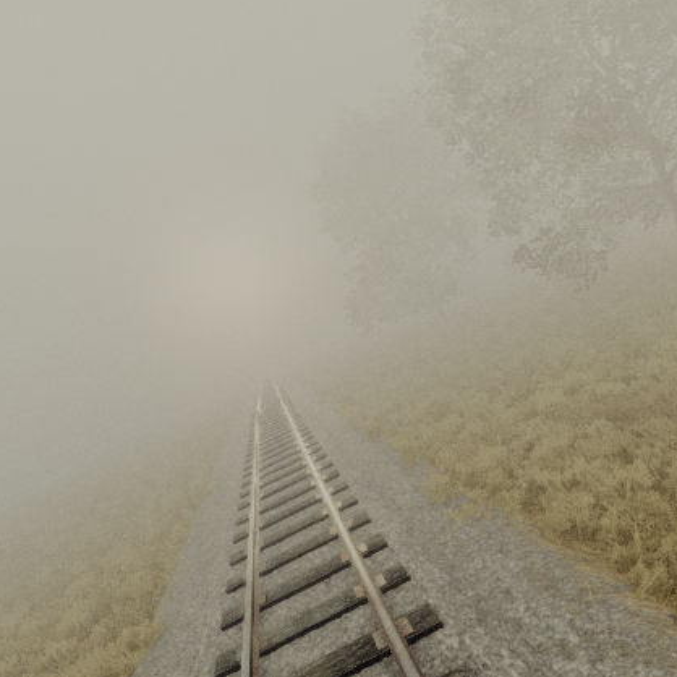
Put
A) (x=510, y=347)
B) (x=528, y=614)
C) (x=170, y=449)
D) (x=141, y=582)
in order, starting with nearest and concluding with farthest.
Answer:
(x=528, y=614), (x=141, y=582), (x=510, y=347), (x=170, y=449)

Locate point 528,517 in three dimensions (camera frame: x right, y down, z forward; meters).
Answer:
(2.71, 2.56, 7.82)

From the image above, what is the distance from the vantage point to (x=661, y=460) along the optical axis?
7562 mm

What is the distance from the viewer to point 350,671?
5.13 metres

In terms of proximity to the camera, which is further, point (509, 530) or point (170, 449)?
point (170, 449)

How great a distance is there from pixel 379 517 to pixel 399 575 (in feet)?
6.86

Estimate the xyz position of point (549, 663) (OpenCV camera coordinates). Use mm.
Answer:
(1718, 2665, 4545)

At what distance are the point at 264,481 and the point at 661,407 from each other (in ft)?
30.1

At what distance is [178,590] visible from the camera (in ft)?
31.5

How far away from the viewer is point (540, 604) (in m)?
5.27

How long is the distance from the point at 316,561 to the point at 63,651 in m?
5.33

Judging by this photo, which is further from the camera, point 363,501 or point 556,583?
point 363,501

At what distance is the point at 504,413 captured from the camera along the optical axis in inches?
480

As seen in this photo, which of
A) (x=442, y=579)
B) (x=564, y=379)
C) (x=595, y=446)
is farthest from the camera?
(x=564, y=379)

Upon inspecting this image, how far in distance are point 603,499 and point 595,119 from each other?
15664mm

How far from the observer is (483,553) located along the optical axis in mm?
6565

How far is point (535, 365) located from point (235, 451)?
12828mm

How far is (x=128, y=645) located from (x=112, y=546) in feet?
26.5

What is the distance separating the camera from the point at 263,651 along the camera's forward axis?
606 cm

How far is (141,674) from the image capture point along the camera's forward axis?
23.7 ft

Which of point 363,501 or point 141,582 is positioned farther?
point 141,582
